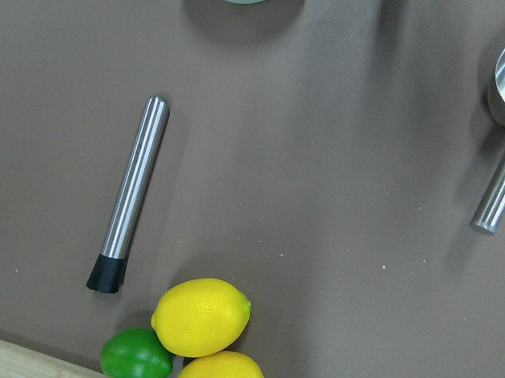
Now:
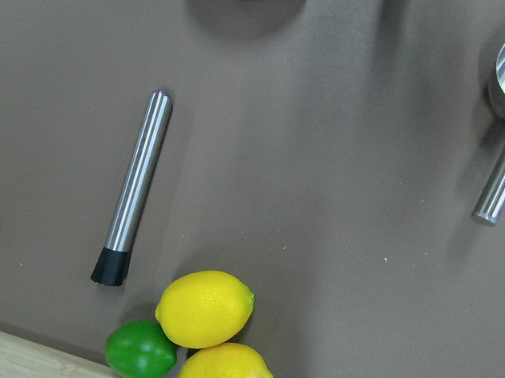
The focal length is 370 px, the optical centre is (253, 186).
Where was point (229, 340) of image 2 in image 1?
[226, 349]
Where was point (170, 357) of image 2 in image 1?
[166, 366]
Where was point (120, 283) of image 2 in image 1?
[116, 291]
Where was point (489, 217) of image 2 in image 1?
[488, 226]
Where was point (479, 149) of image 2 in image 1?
[478, 156]
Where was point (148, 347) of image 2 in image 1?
[144, 355]
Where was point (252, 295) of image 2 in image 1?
[248, 303]
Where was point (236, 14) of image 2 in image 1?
[234, 18]
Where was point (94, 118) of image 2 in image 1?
[91, 123]
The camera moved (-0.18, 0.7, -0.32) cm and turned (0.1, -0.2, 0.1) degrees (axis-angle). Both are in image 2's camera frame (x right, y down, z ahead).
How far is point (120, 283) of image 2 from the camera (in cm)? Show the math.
In image 1: (116, 291)
Lens distortion: small
Without the rotation = (116, 291) rotated by (-0.1, 0.2, -0.1) degrees = (118, 292)
Shift in y = 292 - 283 = 9 px, too small to triangulate
Depth by eye: about 37.7 cm
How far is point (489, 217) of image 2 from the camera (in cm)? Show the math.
In image 1: (488, 226)
Lens distortion: small
Without the rotation = (488, 226) rotated by (-0.1, 0.2, -0.1) degrees = (490, 226)
Shift in y = 226 - 217 = 9 px, too small to triangulate
Depth by eye: about 29.3 cm
